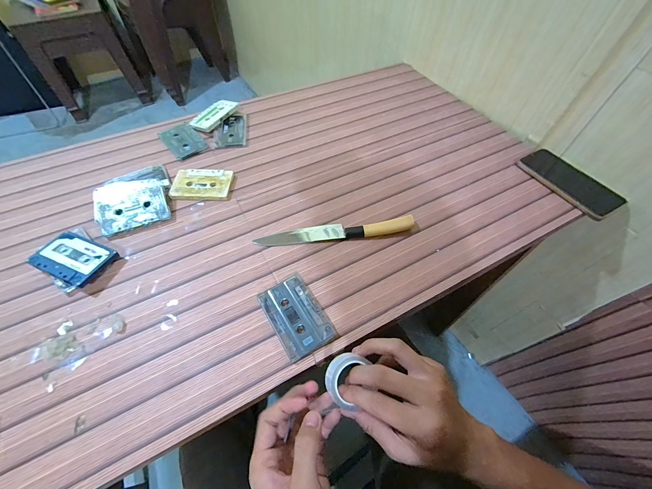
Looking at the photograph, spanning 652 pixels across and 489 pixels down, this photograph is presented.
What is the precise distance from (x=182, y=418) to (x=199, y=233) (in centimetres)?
25.4

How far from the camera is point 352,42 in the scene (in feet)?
3.11

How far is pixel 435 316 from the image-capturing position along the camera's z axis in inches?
41.76

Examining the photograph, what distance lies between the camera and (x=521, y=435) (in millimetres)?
914

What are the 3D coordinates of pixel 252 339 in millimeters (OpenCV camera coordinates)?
(-93, 120, 354)

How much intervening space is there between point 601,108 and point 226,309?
658 mm

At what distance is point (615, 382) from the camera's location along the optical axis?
651 mm

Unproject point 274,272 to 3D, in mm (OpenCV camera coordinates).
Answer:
(-74, 41, 406)

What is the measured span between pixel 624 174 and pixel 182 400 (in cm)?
73.6

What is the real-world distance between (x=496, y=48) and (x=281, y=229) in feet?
1.90

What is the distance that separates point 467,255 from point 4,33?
101.32 inches

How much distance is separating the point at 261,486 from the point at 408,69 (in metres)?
0.90

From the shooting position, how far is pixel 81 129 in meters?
1.91

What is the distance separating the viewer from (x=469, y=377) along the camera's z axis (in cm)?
100.6

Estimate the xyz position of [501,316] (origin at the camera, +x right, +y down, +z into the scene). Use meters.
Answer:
(0.524, 0.215, 0.835)

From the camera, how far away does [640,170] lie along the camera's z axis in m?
0.45

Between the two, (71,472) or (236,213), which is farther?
(236,213)

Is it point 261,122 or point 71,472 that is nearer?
point 71,472

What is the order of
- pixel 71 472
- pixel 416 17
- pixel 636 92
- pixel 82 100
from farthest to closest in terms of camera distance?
pixel 82 100, pixel 416 17, pixel 636 92, pixel 71 472

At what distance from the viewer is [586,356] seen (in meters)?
0.68

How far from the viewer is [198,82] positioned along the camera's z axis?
218.3cm

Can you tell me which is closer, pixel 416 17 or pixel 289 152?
pixel 289 152

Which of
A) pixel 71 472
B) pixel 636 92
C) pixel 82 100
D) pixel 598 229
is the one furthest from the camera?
pixel 82 100
